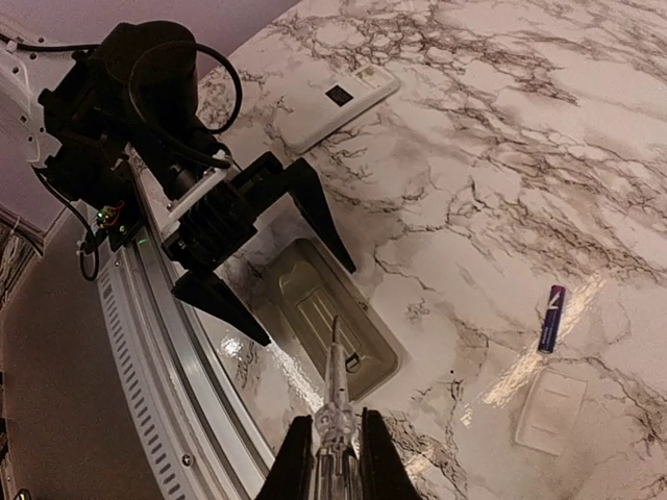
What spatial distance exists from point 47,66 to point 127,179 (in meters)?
0.301

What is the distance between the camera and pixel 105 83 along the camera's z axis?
18.3cm

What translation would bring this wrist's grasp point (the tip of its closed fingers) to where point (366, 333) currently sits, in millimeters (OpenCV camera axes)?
(24, 5, 134)

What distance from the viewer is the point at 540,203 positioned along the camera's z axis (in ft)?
0.762

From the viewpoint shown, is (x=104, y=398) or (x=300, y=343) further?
(x=104, y=398)

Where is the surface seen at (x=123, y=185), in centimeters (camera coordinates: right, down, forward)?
(-29.3, -8.9, 46.2)

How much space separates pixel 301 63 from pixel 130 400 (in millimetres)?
466

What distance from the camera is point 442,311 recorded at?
0.232 m

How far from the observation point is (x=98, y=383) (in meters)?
0.341

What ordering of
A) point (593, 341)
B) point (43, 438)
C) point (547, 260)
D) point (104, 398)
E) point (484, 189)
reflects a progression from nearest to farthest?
point (593, 341) → point (547, 260) → point (484, 189) → point (104, 398) → point (43, 438)

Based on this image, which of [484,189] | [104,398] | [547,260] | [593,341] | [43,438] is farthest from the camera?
[43,438]

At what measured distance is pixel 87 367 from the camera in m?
0.362

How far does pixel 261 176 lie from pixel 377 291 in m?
0.116

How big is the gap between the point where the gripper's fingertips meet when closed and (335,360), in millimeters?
30

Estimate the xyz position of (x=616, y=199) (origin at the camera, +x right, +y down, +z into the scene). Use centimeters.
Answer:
(21.6, -3.6, 20.5)

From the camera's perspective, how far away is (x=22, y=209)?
554mm

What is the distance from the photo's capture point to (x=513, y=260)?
0.225 meters

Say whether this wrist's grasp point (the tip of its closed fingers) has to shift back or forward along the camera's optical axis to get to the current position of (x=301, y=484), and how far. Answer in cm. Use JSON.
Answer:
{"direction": "back", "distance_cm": 3.2}

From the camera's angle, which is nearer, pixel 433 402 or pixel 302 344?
pixel 433 402

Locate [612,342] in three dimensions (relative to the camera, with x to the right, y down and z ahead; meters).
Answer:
(0.181, 0.060, 0.171)

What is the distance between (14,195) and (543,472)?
87.2 centimetres

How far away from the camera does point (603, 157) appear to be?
0.222 m

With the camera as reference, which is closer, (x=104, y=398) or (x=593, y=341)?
(x=593, y=341)

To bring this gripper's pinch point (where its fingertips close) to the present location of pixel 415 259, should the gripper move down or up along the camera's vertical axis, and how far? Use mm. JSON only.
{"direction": "up", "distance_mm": 42}

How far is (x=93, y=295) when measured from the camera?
41.9cm

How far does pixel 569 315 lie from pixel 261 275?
243mm

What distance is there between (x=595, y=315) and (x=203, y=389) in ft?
1.000
